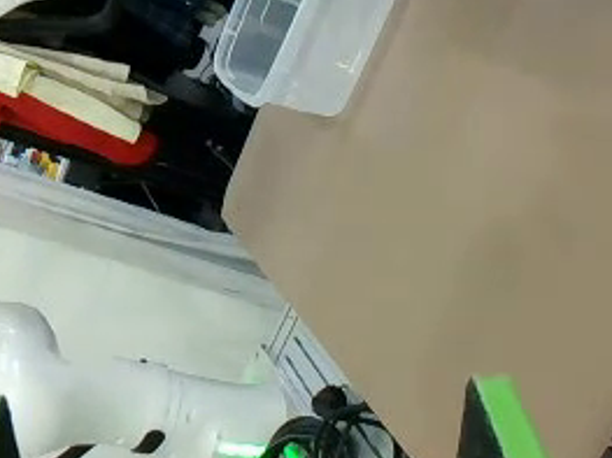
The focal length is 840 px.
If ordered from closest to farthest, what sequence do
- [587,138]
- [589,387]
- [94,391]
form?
[589,387]
[587,138]
[94,391]

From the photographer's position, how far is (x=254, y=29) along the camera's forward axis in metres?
0.954

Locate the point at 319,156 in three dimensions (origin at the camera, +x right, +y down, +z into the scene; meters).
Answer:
(0.016, -0.077, 0.906)

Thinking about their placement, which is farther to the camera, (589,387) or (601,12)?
(601,12)

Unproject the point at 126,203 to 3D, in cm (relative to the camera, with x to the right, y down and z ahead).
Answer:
(-54.5, -7.5, 252.7)

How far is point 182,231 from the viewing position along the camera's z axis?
243.1cm

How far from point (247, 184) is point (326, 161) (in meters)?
0.195

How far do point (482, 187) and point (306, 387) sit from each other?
48.3 centimetres

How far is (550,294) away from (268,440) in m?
0.571

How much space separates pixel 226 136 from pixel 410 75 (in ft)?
5.187

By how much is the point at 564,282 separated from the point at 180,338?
1.705 metres

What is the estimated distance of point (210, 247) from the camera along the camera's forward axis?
236.9 centimetres

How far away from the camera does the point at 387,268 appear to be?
2.380ft

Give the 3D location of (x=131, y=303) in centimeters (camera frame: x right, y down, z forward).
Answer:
(-43.4, 19.0, 207.2)

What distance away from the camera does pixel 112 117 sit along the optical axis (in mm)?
2073

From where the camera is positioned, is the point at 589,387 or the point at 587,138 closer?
the point at 589,387

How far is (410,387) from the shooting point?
2.133ft

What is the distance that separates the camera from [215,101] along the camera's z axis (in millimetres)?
2227

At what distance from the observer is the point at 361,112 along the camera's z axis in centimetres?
85.0

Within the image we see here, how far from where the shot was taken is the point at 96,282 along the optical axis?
79.69 inches

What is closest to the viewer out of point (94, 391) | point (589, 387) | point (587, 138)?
point (589, 387)

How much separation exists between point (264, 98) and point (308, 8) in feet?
0.333
